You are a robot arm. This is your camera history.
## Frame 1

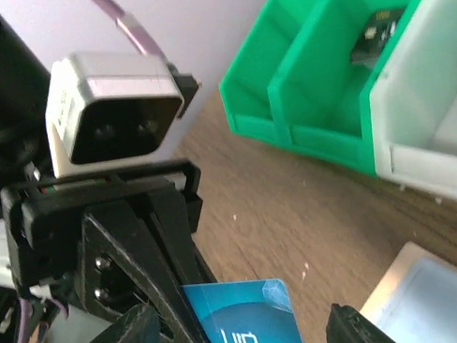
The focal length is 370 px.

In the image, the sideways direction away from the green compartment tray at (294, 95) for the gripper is left.
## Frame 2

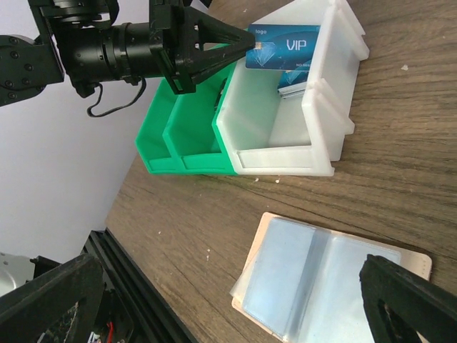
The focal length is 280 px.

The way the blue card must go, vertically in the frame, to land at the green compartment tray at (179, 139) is down.
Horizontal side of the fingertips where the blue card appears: right
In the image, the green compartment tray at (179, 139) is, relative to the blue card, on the left.
